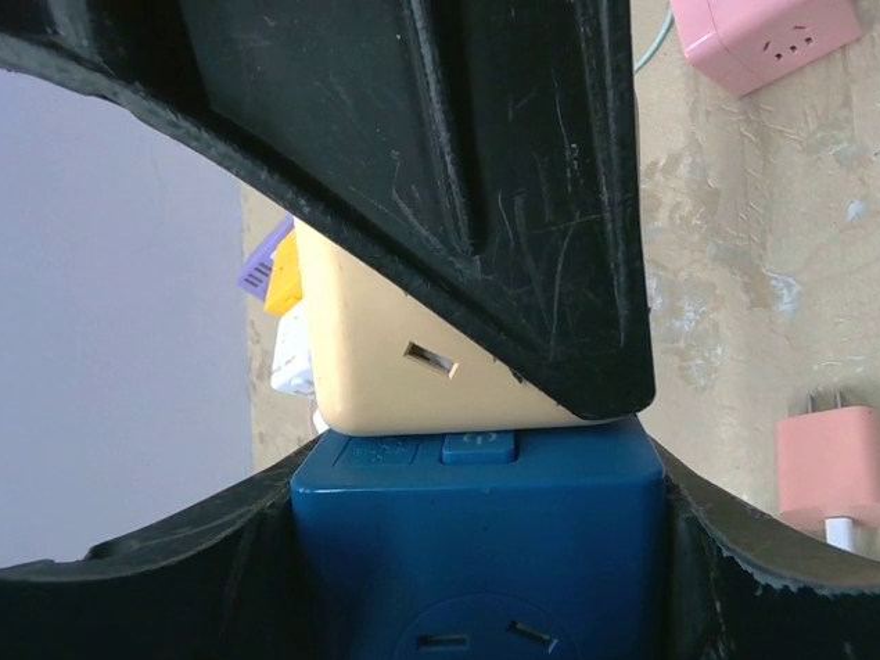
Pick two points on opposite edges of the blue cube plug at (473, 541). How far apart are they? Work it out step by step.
Actual size ≈ 5.6 cm
Opposite edges: (301, 542), (666, 540)
Size in pixels = √((666 − 301)² + (542 − 540)²) = 365 px
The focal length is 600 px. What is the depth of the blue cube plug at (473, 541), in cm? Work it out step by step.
Depth = focal length × actual size / size in pixels = 600 × 5.6 / 365 = 9.2 cm
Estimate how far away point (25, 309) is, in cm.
50.3
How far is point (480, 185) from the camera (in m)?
0.071
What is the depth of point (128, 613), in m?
0.054
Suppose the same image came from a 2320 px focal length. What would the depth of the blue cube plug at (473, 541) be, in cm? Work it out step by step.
Depth = focal length × actual size / size in pixels = 2320 × 5.6 / 365 = 35.6 cm
